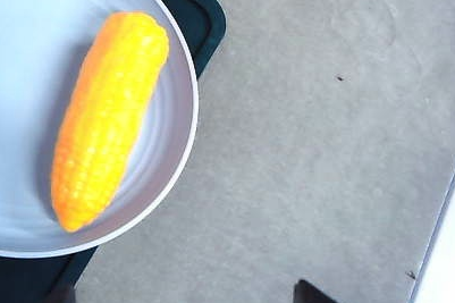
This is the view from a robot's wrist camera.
Query: If the corn gets towed away from the middle of the image, which side goes first, right or left?
Result: Left
Query: Suppose you stand behind the camera facing the same way. Which shoulder, left or right, is the corn closer to?
Result: Left
